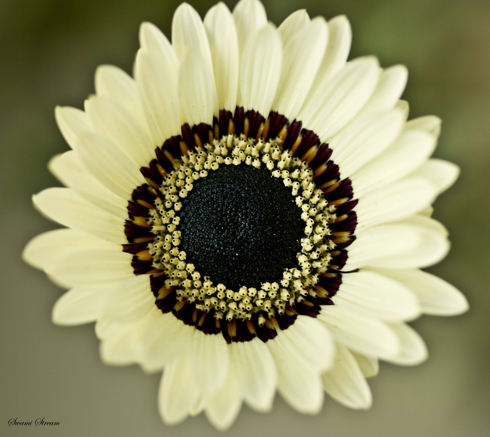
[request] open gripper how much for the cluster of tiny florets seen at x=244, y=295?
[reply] Something like 3.2 cm.
